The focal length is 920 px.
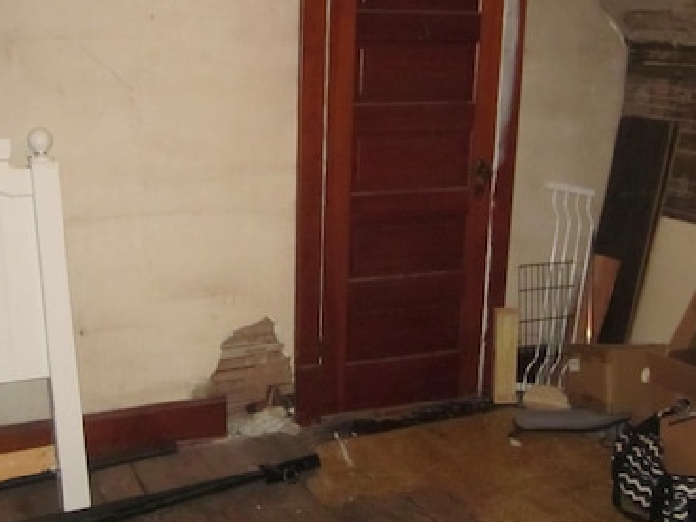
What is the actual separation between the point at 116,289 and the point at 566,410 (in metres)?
1.71

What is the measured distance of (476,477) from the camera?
3.13 metres

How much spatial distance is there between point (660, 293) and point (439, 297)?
0.91m

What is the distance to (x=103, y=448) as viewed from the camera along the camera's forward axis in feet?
10.3

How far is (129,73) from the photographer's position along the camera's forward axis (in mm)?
2918

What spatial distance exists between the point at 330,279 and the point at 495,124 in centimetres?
87

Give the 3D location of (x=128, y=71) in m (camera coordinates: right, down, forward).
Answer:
(-0.71, -0.61, 2.91)

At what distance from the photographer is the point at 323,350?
11.3ft

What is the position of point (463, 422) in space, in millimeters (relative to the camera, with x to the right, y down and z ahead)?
(438, 615, 3559)

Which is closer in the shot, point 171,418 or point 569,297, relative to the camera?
point 171,418

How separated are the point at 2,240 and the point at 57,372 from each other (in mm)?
394

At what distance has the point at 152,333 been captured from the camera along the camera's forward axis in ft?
10.4

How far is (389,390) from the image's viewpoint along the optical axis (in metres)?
3.63

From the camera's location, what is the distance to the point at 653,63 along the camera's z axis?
375cm

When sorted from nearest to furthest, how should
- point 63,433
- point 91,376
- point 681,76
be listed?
point 63,433 → point 91,376 → point 681,76

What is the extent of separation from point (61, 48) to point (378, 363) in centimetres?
165

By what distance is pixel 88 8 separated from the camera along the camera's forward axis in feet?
9.23

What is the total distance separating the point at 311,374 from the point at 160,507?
847 mm

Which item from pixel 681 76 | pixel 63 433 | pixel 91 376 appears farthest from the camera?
pixel 681 76

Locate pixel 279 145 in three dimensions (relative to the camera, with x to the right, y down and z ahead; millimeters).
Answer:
(-241, -406, 3232)

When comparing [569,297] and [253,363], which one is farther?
[569,297]

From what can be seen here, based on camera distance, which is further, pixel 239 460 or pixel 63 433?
pixel 239 460

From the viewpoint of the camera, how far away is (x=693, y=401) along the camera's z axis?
3.16 metres
